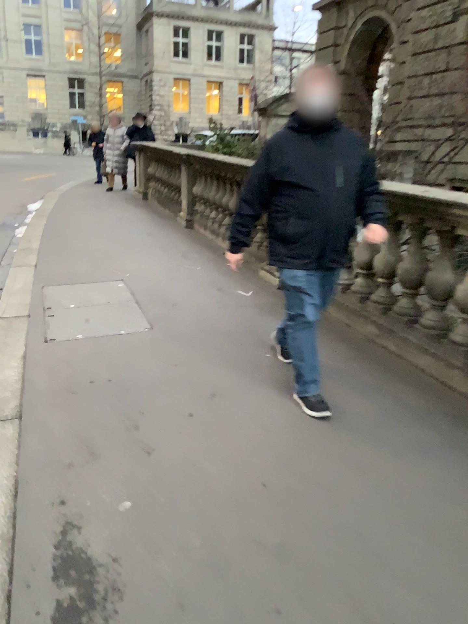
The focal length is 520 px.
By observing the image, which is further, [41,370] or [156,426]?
[41,370]

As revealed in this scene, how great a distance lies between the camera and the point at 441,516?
197 centimetres

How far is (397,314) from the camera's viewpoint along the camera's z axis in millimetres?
3428

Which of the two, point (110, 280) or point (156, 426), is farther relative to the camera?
point (110, 280)

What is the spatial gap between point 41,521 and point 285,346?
1.53 metres

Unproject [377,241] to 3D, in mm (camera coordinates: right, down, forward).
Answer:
(1014, -447, 3607)

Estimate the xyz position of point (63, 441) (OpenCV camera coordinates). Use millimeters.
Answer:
(-785, 629, 2383)

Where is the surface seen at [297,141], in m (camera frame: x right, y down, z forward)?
(0.32, -0.82, 2.58)

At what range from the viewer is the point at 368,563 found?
68.6 inches

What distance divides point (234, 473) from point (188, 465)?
20 centimetres

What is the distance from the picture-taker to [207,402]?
274 cm

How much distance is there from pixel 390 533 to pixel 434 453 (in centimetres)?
60

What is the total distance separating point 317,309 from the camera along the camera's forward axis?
2828 millimetres

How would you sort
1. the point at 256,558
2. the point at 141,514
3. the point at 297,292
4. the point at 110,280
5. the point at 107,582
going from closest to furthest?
the point at 107,582, the point at 256,558, the point at 141,514, the point at 297,292, the point at 110,280

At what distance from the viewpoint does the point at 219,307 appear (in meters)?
4.19

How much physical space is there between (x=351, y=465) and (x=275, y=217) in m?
1.26

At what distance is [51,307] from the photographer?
13.5ft

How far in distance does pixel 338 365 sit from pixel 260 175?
1.30 meters

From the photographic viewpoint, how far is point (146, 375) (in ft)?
9.91

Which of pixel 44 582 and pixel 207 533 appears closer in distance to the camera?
pixel 44 582

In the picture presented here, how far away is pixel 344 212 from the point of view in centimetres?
261

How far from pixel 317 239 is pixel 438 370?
1.12 m

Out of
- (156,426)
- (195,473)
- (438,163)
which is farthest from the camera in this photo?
(438,163)
